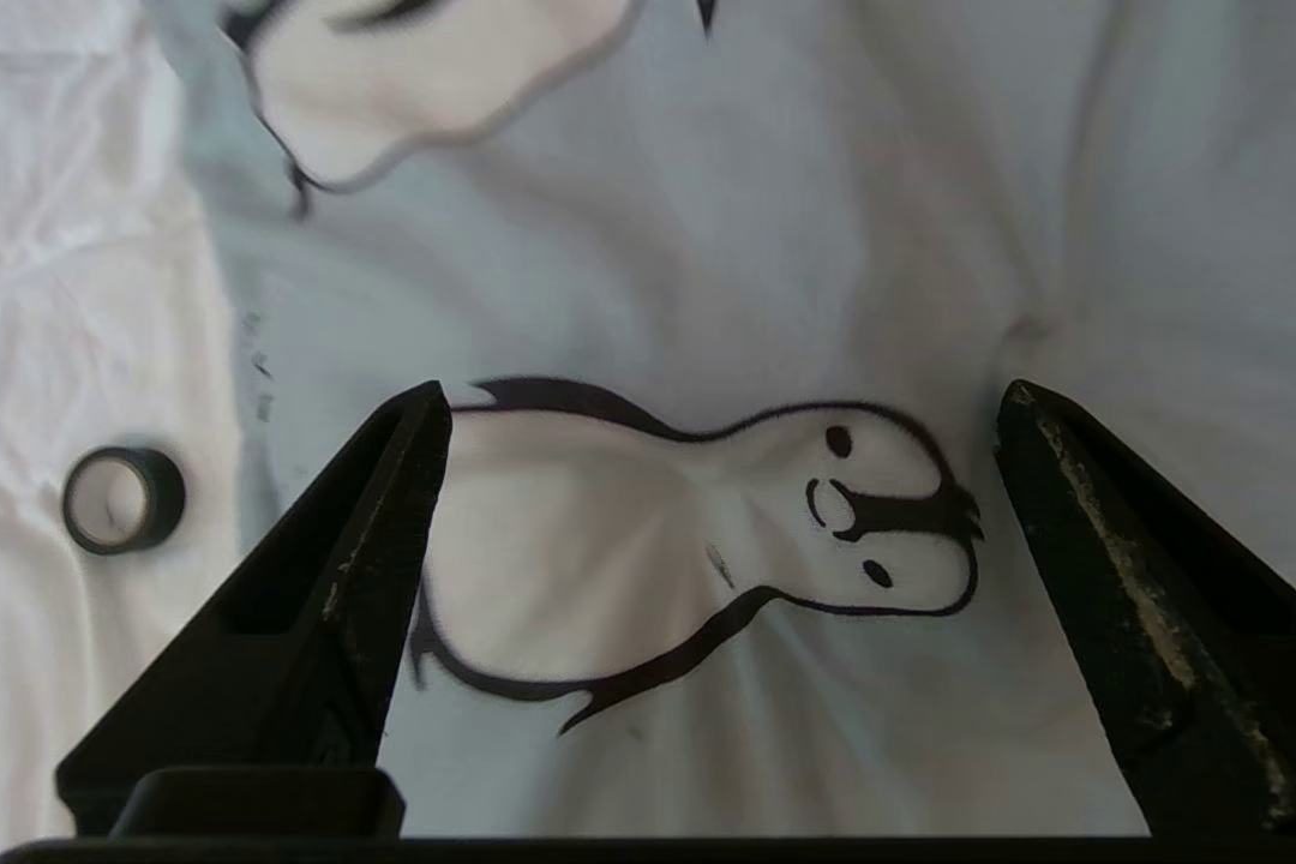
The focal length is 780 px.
At what distance from the camera does the black tape roll at pixel [121, 499] appear in millimetres? Reply in plain English.
Along the camera's viewing axis, the black tape roll at pixel [121, 499] is 400 mm out.
40 mm wide hole, the black tape roll at pixel [121, 499] pass or not
No
